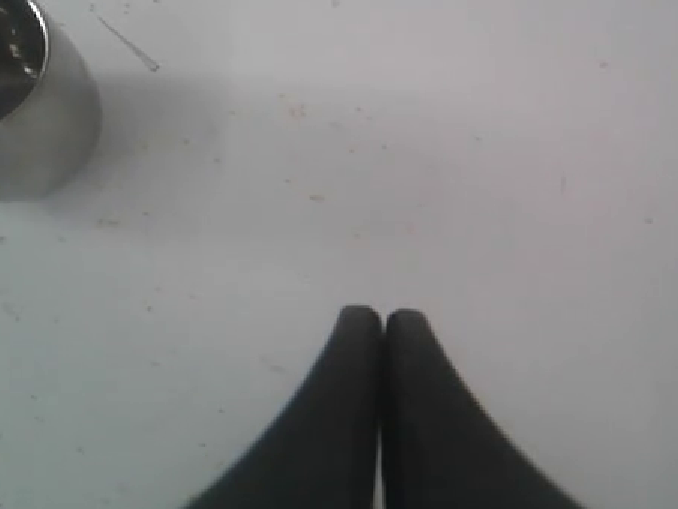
Estimate the distance from the camera to the spot at (297, 182). I need it in cm.
Answer: 35.3 centimetres
Is the spot at (80, 207) nearer the camera than the spot at (360, 422), or is it the reverse?
Answer: the spot at (360, 422)
Please tell me the depth of the spot at (389, 111) as seen from the camera. I need it in cm.
Answer: 36.6 centimetres
